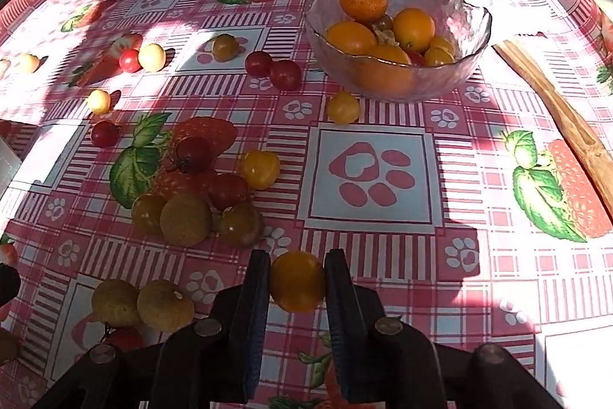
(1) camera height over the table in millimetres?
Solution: 158
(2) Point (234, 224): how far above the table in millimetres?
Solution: 18
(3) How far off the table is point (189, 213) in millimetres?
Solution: 21
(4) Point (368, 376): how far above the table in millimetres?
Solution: 76
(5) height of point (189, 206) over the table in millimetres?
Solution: 21
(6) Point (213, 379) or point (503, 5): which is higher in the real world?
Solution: point (213, 379)
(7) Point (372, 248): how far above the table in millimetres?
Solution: 0
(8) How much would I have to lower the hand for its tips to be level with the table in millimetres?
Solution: 32
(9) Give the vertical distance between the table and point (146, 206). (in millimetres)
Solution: 18
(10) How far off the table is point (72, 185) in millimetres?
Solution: 0
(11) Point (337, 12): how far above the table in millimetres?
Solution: 30
